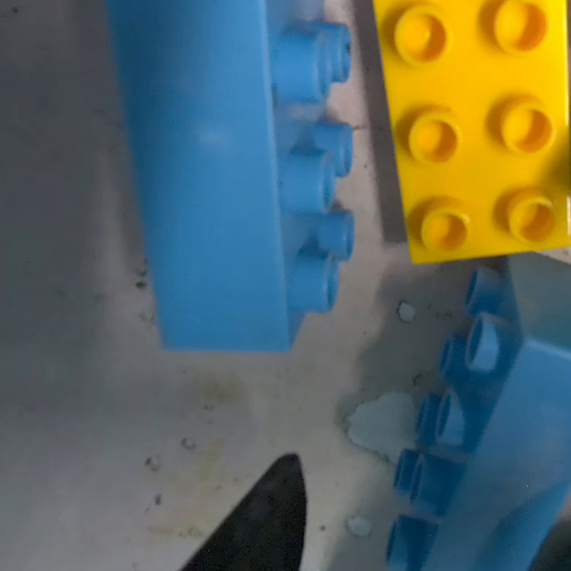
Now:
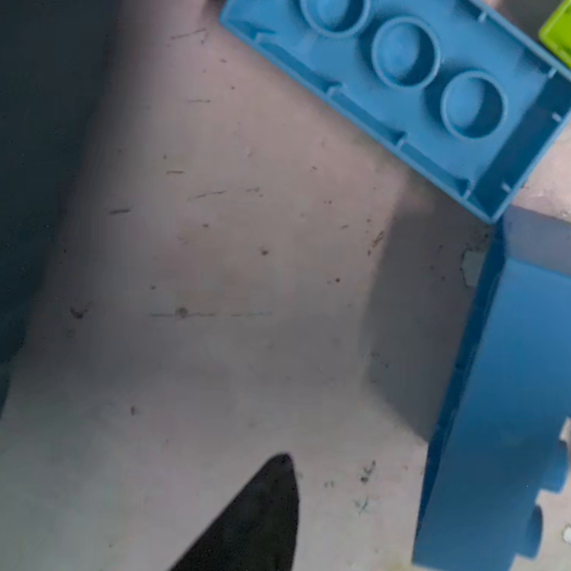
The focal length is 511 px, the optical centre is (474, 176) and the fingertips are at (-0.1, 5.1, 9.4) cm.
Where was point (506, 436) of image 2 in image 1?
[202, 130]
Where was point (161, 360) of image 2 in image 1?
out of view
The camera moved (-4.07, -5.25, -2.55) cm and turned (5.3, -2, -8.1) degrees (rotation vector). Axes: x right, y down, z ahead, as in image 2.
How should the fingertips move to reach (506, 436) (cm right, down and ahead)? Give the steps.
In image 1: (202, 130)
Lens distortion: small
Without the rotation = (202, 130) rotated by (-5.3, 2, 8.1) degrees = (232, 142)
Shift in y = 142 - 436 = -294 px
Pixels from centre = 142 - 176 = -34 px
Depth = (focal length * move down - pixels from centre * move ahead) / shift = (511 * (-5.25) - (-34) * (-2.55)) / (-294) = (-2682.75 - 86.7) / (-294) = -2769.45 / (-294) = 9.4 cm
Right of the camera ≈ 0.6 cm
Down from the camera ≈ 4.4 cm
From the fingertips = (right, down, depth) - fingertips = (0.6, 4.4, 9.4) - (-0.1, 5.1, 9.4) = (0.7, -0.7, 0.0) cm
Between the fingers? yes
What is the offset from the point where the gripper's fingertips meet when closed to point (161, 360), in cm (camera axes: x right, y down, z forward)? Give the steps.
In image 1: out of view, so can't triangulate
Depth ≈ 12.7 cm
Right of the camera ≈ -7.7 cm
Down from the camera ≈ 4.2 cm
From the fingertips = (right, down, depth) - fingertips = (-7.7, 4.2, 12.7) - (-0.1, 5.1, 9.4) = (-7.6, -0.9, 3.3) cm
Between the fingers? no
